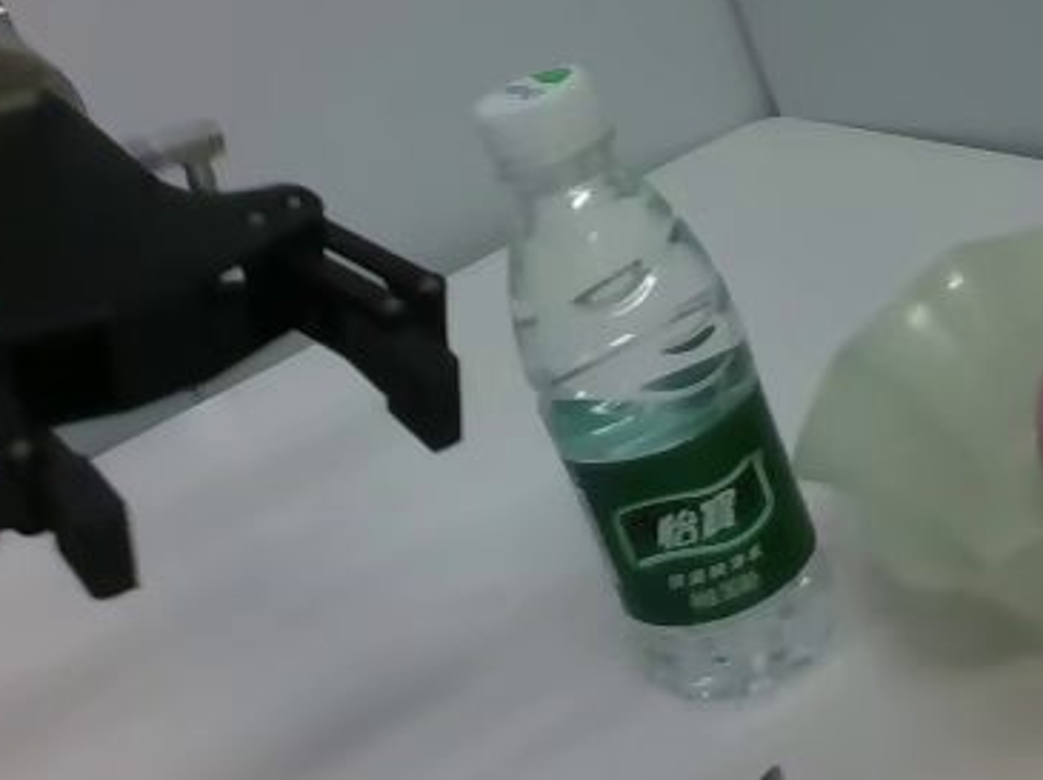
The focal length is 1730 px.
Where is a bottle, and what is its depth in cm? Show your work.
Pixel: (638, 367)
Endpoints: (531, 74), (760, 687)
Span in the image = √((760 − 531)² + (687 − 74)²) = 654 px
Physical span ≈ 17.7 cm
Distance = focal length × physical span ÷ span in the image = 1730 × 17.7 ÷ 654 = 46.8 cm
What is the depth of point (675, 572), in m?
0.455
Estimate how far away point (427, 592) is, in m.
0.597
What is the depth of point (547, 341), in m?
0.445
